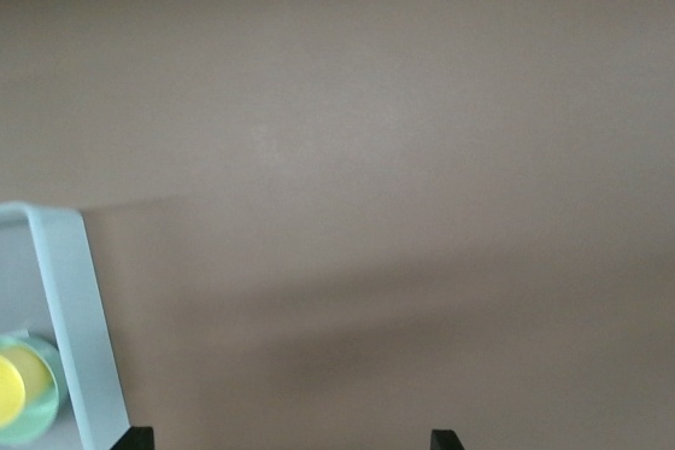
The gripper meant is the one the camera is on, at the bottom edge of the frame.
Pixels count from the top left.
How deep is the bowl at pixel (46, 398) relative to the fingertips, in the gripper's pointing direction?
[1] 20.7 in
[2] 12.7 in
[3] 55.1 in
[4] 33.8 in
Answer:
[2]
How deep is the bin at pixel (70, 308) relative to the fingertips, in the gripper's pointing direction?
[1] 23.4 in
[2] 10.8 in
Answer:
[2]
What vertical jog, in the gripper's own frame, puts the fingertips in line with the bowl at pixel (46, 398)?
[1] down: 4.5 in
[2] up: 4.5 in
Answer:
[1]
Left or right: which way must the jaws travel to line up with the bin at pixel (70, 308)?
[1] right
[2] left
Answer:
[2]
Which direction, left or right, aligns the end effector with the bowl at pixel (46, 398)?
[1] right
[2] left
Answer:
[2]
